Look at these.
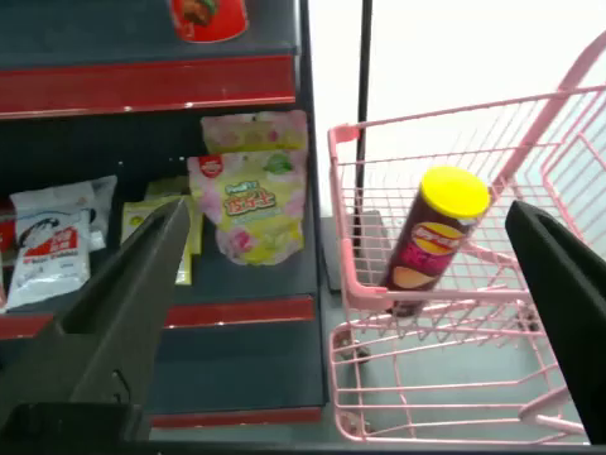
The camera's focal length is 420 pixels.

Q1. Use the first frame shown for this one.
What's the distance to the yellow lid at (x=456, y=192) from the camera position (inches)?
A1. 15.7 inches

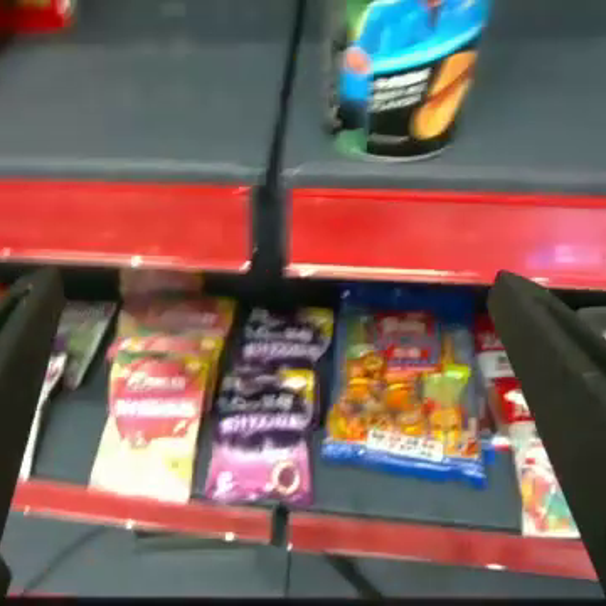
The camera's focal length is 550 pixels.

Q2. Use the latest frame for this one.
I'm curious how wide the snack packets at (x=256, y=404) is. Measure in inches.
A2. 4.5 inches

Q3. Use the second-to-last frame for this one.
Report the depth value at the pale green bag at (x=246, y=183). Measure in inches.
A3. 24.6 inches

